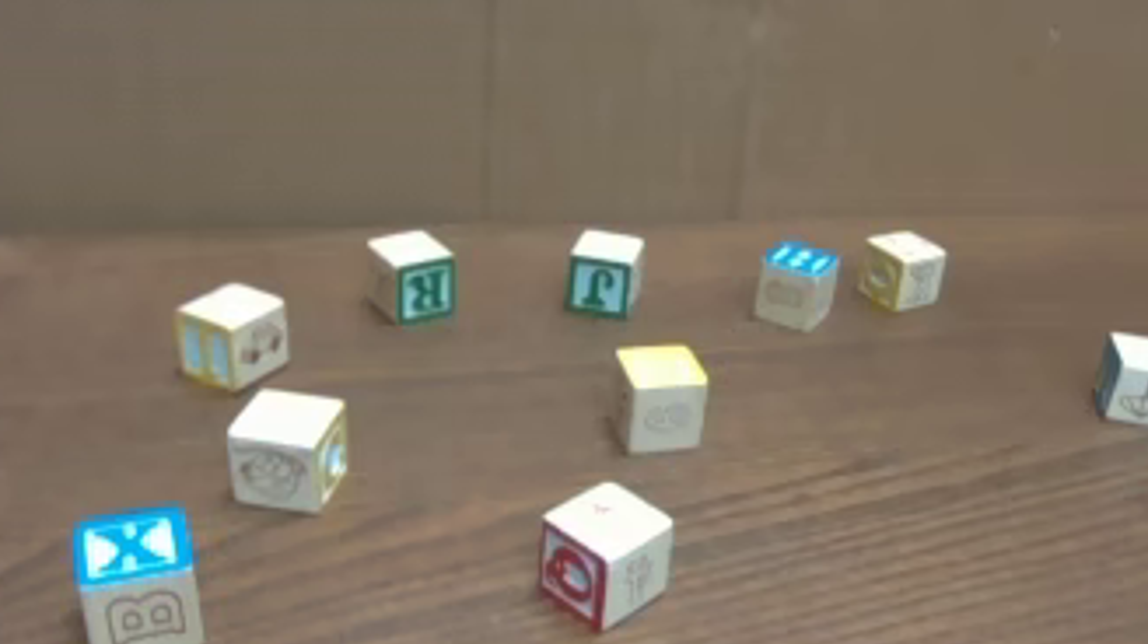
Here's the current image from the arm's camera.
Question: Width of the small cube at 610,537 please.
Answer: 4.4 centimeters.

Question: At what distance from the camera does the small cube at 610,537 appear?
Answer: 35.1 centimeters.

